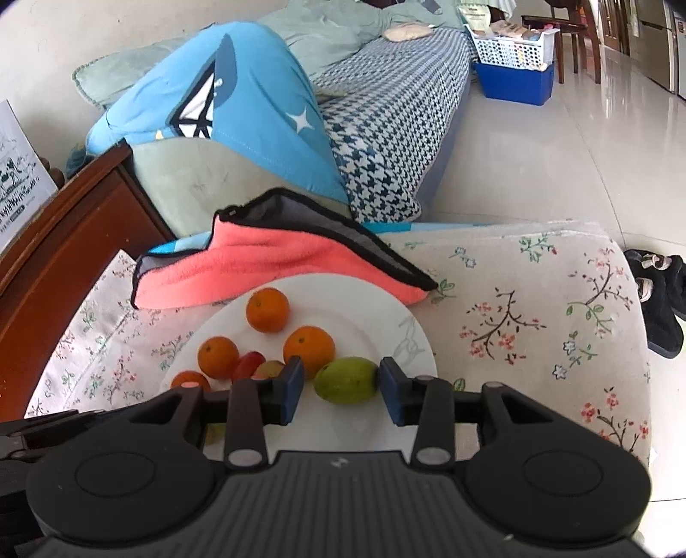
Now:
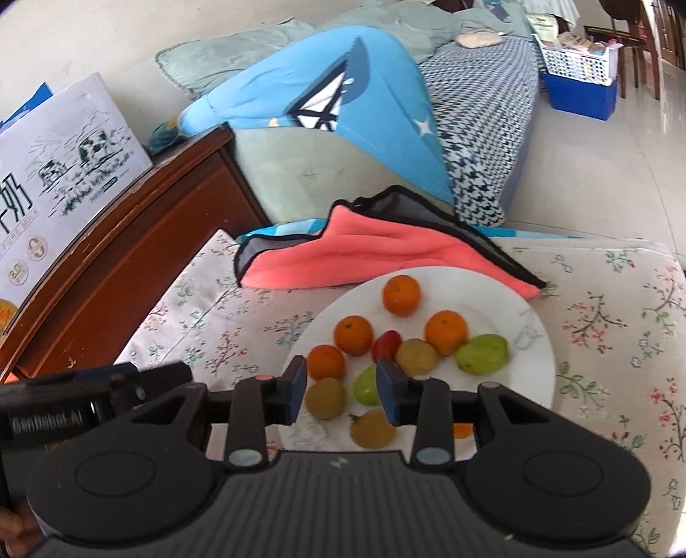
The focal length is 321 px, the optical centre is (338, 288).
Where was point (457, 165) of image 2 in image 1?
[349, 159]
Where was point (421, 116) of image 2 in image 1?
[297, 110]
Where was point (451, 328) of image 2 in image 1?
[311, 347]
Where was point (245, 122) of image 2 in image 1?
[137, 137]
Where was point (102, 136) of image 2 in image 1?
[9, 165]
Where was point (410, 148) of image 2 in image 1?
[286, 146]
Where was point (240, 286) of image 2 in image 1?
[136, 308]
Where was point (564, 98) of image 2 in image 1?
[498, 86]
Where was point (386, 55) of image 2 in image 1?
[254, 49]
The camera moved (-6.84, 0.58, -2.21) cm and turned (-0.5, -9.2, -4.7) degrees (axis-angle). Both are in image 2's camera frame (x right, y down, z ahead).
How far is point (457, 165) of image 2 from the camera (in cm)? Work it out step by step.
Match in image 1: (349, 159)
Lens distortion: too large to triangulate
Estimated depth ≈ 36.3 cm
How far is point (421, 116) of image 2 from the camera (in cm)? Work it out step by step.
Match in image 1: (297, 110)
Lens distortion: too large to triangulate
Estimated depth ≈ 29.2 cm
